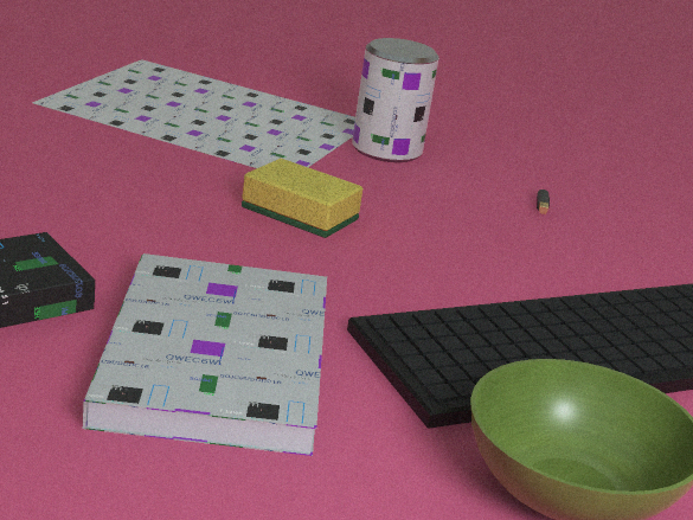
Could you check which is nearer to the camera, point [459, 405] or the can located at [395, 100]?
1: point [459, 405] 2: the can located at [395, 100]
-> 1: point [459, 405]
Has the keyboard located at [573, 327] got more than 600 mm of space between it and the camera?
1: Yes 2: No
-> 1: Yes
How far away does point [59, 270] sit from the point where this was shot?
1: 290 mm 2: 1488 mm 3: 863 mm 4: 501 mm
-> 3: 863 mm
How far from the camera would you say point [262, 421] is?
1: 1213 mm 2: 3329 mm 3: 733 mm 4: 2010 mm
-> 3: 733 mm
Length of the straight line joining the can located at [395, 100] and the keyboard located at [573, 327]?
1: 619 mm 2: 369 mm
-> 2: 369 mm
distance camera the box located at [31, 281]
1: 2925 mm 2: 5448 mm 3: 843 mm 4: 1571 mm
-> 3: 843 mm
